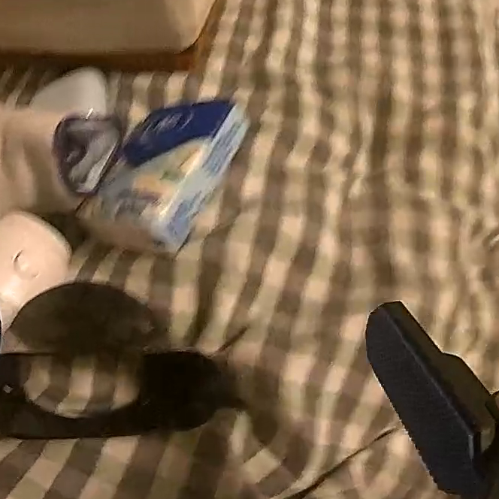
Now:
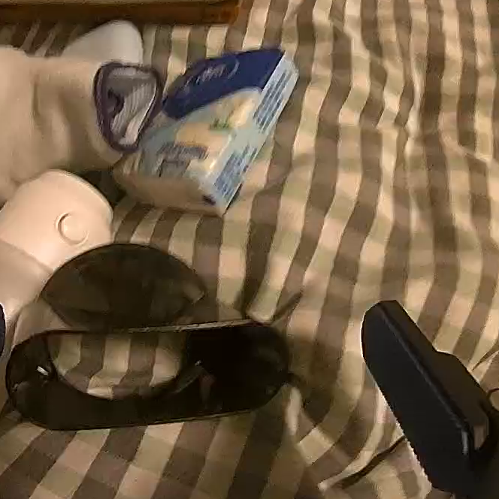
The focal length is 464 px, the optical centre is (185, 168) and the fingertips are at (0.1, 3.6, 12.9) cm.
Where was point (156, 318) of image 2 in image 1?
[112, 347]
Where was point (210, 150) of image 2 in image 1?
[162, 197]
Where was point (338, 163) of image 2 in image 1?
[283, 206]
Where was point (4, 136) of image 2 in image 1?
out of view
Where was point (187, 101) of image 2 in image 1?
[145, 149]
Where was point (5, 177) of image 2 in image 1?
out of view
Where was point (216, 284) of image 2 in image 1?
[167, 319]
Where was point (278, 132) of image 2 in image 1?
[229, 177]
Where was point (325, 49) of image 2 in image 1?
[277, 95]
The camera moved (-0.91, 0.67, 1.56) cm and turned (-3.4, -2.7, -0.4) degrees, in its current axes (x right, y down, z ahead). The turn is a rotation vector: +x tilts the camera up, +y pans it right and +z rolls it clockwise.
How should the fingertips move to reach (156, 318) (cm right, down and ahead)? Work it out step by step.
Same point in image 1: (112, 347)
Lens distortion: too large to triangulate
Estimated depth ≈ 12.9 cm
Right of the camera = (x - centre x) * depth / focal length = (156 - 185) * 12.9 / 464 = -0.8 cm
Down from the camera = (y - centre y) * depth / focal length = (318 - 168) * 12.9 / 464 = 4.2 cm
From the fingertips = (right, down, depth) - fingertips = (-0.8, 4.2, 12.9) - (0.1, 3.6, 12.9) = (-0.9, 0.6, 0.0) cm
If I closed now, would that point be between the fingertips? yes
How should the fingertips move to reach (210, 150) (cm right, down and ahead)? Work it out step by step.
Same point in image 1: (162, 197)
Lens distortion: small
Corrected for the turn = (162, 197) rotated by (3.4, 2.7, 0.4) degrees = (184, 169)
Parallax in x = 184 - 210 = -26 px
Pixels from centre = 184 - 185 = -1 px
Depth = (focal length * move right - pixels from centre * move ahead) / parallax = (464 * (-0.91) - (-1) * 1.56) / (-26) = (-422.24 - (-1.56)) / (-26) = -420.68 / (-26) = 16.2 cm
Right of the camera = (x - centre x) * depth / focal length = (210 - 185) * 16.2 / 464 = 0.9 cm
Down from the camera = (y - centre y) * depth / focal length = (150 - 168) * 16.2 / 464 = -0.6 cm
From the fingertips = (right, down, depth) - fingertips = (0.9, -0.6, 16.2) - (0.1, 3.6, 12.9) = (0.8, -4.2, 3.3) cm
If I closed now, would that point be between the fingertips? no
